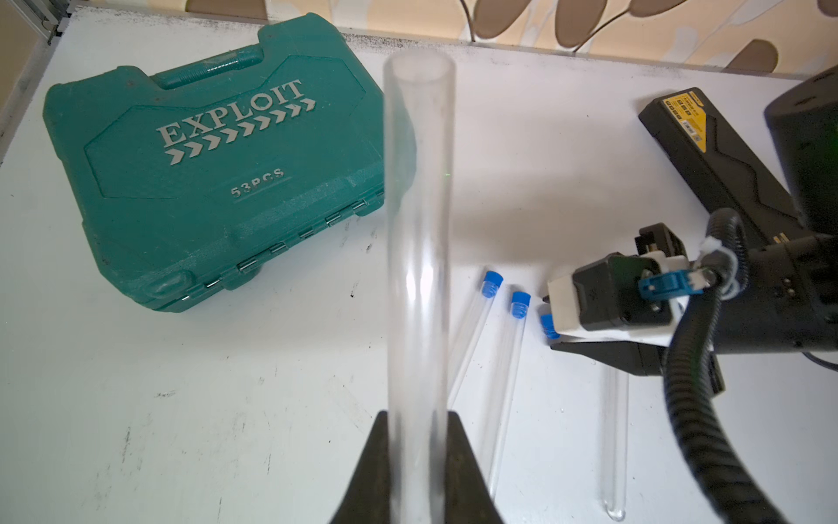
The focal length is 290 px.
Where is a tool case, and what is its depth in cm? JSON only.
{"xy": [217, 172], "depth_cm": 21.8}
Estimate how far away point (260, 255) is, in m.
0.23
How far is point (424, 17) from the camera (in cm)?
38.5
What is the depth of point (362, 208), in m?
0.26
